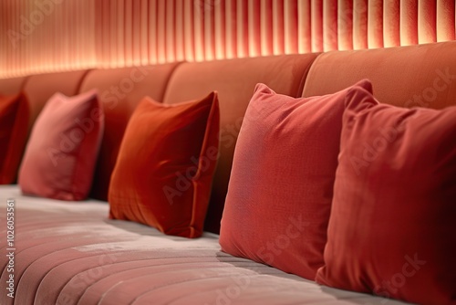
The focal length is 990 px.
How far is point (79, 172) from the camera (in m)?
3.384
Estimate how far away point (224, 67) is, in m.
3.029
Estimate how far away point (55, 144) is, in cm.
342.5
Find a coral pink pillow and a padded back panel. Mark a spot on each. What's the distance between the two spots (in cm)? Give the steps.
Coral pink pillow: pixel (285, 179), depth ≈ 229.7 cm
Padded back panel: pixel (234, 103), depth ≈ 289.6 cm
Offset across the image ≈ 23.5 cm
Depth offset = 289.6 − 229.7 = 59.9 cm
Distance = √(offset across the image² + depth offset²) = √(23.5² + 59.9²) = 64.3 cm
